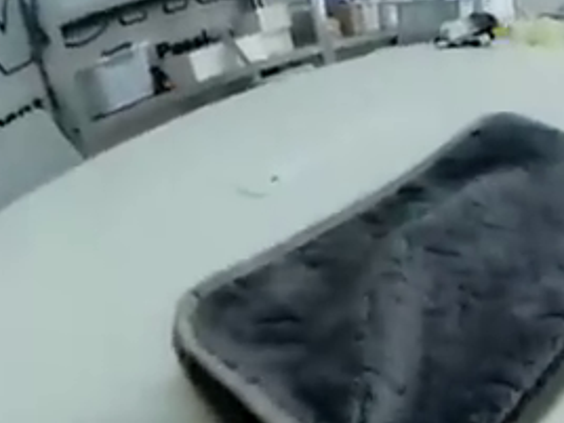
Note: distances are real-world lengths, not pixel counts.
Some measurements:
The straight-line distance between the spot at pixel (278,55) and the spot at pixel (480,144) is 238.9 centimetres.
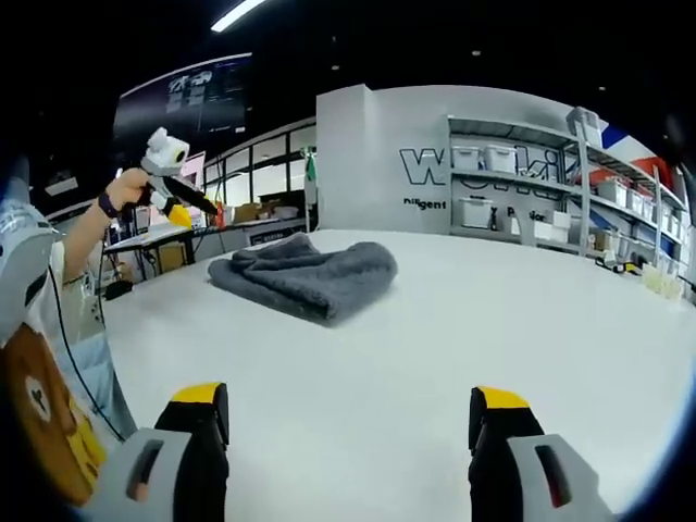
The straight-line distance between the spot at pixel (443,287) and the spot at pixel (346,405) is 29.3 centimetres.
